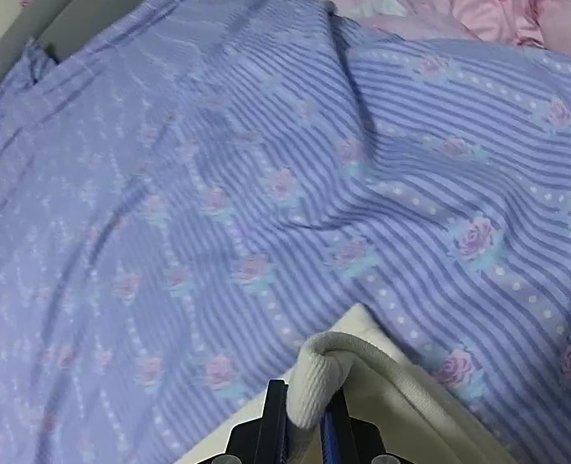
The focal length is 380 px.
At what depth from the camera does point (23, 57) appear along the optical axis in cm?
101.9

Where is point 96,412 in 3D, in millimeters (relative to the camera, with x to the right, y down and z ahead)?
(-151, 136, 247)

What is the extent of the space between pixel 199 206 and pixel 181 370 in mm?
125

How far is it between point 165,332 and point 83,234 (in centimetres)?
20.7

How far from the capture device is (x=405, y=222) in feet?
0.597

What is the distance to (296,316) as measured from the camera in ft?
0.655

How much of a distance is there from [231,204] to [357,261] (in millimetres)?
114

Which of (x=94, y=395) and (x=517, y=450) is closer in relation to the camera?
(x=517, y=450)

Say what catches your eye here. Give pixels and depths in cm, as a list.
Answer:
- lavender striped bedspread [421, 206]: 17.8 cm
- grey headboard [74, 3]: 103.7 cm
- pants [319, 380]: 9.8 cm

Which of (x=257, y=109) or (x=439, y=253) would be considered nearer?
(x=439, y=253)

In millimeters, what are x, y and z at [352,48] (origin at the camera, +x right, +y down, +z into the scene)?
(48, -140, 260)

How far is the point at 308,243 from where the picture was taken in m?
0.216

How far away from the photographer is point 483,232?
156 mm

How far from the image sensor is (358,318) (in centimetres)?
16.7

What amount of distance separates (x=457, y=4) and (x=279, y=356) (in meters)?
0.686

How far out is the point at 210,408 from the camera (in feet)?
0.648

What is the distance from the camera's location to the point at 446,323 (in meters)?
0.154

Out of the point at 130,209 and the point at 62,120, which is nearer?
the point at 130,209
